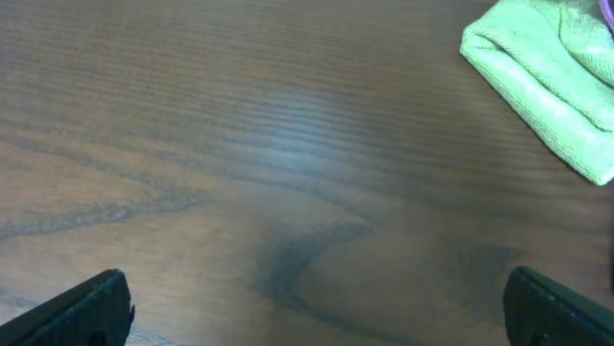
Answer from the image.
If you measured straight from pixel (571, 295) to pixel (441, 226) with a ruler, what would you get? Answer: About 4.6 in
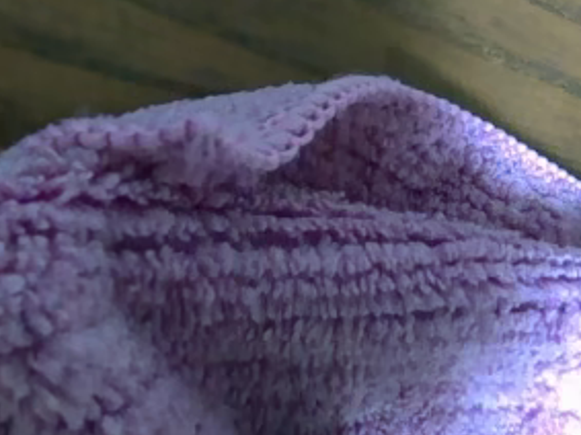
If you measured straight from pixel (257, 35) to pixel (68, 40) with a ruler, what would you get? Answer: About 1.0 in
